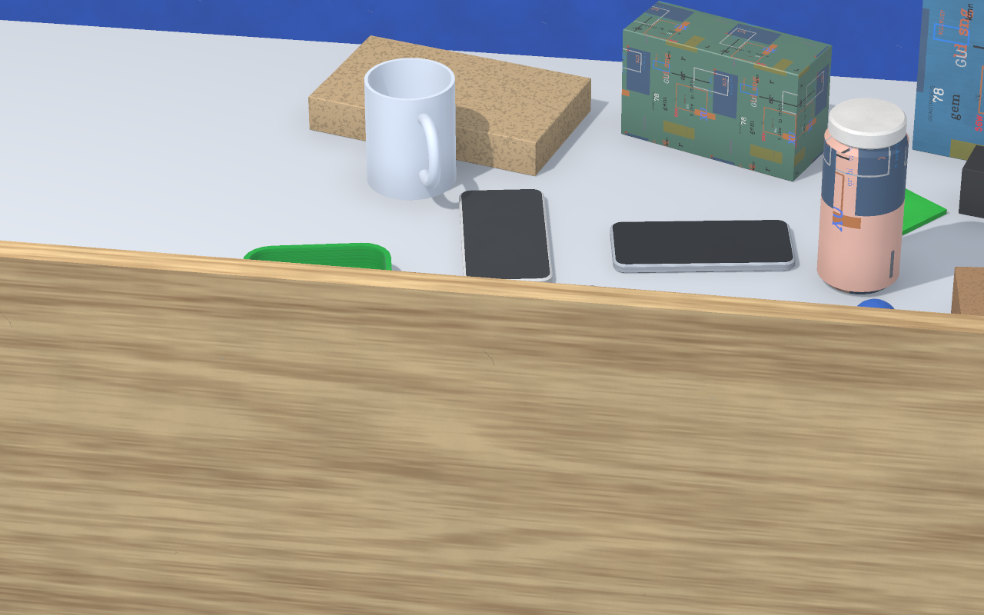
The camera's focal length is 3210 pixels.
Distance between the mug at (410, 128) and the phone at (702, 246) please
Around 0.26 m.
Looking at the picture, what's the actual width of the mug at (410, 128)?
Approximately 0.07 m.
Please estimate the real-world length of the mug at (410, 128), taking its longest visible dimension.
0.12 m.
